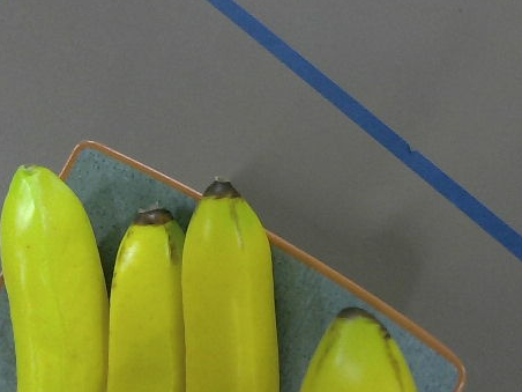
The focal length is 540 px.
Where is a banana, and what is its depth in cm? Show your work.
Position in the image: (51, 265)
Endpoints: (13, 325), (107, 325)
Size in the image = 107 - 13 = 94 px
Real size ≈ 4.1 cm
Distance = focal length * real size / size in the image = 540 * 4.1 / 94 = 23.6 cm
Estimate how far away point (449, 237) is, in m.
0.29
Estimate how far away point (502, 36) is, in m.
0.30
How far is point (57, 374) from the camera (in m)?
0.23
